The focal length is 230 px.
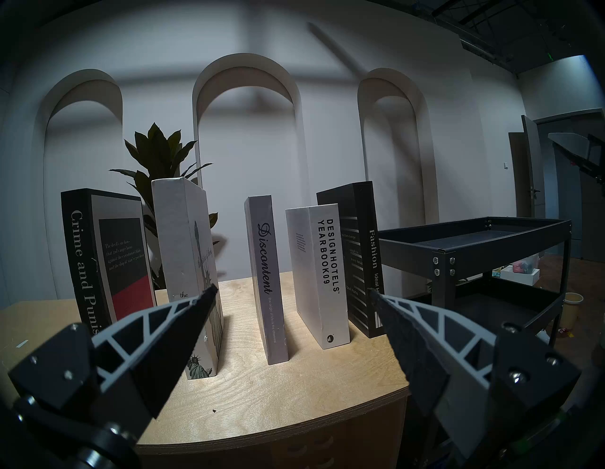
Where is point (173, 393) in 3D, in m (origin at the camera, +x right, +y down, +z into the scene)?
(-0.158, 0.207, 0.261)

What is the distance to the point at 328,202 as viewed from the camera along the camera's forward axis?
1.464 feet

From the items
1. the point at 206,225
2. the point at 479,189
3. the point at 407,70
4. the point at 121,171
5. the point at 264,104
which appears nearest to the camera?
the point at 206,225

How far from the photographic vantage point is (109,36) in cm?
125.4

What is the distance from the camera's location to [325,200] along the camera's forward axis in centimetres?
45.7

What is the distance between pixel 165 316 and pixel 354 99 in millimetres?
2127

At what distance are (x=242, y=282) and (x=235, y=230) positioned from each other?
1132mm

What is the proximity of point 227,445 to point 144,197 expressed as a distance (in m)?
1.389

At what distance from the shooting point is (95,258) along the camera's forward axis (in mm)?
248

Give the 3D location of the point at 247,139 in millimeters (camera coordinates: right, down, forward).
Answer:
(-386, -744, 1786)

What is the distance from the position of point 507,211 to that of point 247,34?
3.663 meters

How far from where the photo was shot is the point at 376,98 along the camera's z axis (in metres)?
2.072

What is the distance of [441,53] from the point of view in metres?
2.054

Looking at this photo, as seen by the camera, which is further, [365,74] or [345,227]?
[365,74]

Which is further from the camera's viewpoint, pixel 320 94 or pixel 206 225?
pixel 320 94

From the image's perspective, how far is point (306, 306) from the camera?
15.76 inches

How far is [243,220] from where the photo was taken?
1813mm

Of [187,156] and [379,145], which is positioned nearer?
[187,156]

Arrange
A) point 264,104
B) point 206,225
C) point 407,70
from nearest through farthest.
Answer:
1. point 206,225
2. point 264,104
3. point 407,70

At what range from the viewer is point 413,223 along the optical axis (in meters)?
2.235

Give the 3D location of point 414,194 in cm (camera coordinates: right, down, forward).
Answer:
(118.8, -38.5, 222.7)

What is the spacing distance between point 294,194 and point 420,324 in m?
1.857

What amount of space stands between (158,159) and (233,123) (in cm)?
76.8
